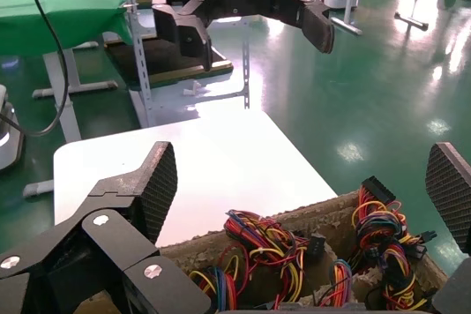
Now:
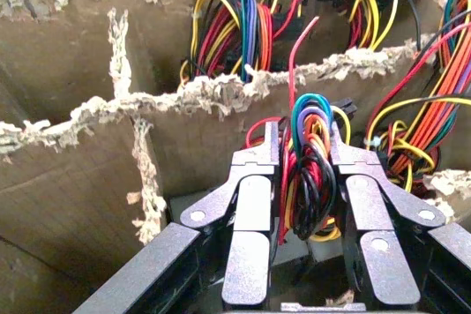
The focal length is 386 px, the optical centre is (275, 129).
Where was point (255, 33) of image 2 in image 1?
[225, 296]
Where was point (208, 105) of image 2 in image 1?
out of view
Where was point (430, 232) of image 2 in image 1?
on the gripper
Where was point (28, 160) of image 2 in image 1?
out of view
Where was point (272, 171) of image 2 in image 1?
out of view
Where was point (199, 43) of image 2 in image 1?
hidden
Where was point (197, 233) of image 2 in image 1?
on the gripper
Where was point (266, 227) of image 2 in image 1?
out of view
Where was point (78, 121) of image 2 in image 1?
out of view
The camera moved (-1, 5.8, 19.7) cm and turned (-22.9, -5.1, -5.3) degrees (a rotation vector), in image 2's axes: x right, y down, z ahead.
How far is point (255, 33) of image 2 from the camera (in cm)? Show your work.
Same point in image 1: (225, 296)
Lens distortion: small
With the camera's turn undone = (225, 296) rotated by (22.9, 5.1, 5.3) degrees = (256, 129)
Shift in y = 129 − 33 = 96 px
Pixels from centre = 129 − 129 = 0 px
Depth = (focal length × move down − pixels from centre × move ahead) / shift = (386 × 5.8 − 0 × 19.7) / 96 = (2238.8 − 0) / 96 = 2238.8 / 96 = 23.3 cm
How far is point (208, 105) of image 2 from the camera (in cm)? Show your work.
Same point in image 1: out of view, so can't triangulate
Depth ≈ 18.9 cm
